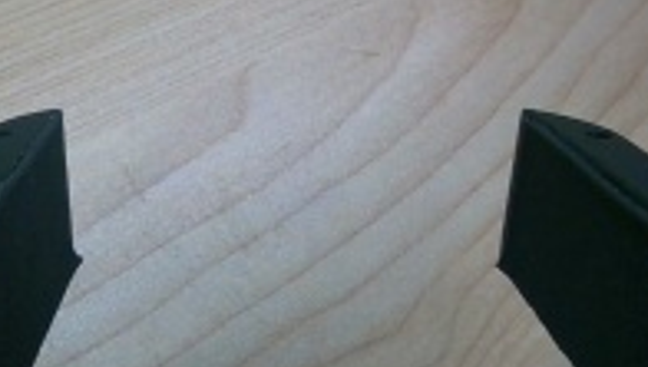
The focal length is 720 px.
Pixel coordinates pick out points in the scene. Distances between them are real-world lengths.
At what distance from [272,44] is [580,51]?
0.07 m

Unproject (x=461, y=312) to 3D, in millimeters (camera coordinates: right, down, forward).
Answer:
(25, 24, 141)

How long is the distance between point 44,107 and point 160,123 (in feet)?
0.08

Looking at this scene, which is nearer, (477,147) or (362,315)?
(362,315)

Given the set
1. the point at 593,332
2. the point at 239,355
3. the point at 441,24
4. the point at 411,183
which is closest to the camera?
the point at 593,332

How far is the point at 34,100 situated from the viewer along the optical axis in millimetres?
150

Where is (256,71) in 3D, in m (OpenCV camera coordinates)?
(-0.016, -0.026, 0.163)

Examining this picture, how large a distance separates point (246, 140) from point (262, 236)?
0.91 inches

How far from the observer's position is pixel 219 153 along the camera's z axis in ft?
0.49

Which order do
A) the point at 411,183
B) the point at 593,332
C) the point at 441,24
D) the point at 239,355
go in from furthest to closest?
the point at 441,24, the point at 411,183, the point at 239,355, the point at 593,332

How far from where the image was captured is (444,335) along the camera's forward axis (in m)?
0.14

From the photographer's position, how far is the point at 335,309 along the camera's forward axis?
0.14m

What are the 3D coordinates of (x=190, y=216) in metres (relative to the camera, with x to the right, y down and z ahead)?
(-0.027, 0.007, 0.142)

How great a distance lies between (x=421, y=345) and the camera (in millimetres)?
136

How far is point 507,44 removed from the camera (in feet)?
0.59

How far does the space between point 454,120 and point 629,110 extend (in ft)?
0.14

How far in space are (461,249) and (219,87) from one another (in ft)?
0.20

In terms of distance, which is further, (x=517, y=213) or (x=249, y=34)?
(x=249, y=34)

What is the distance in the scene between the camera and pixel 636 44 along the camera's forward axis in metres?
0.18

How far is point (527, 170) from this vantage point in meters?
0.10

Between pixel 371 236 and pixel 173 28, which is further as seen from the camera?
pixel 173 28

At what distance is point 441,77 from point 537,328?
61 mm

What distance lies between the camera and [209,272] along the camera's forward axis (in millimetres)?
136
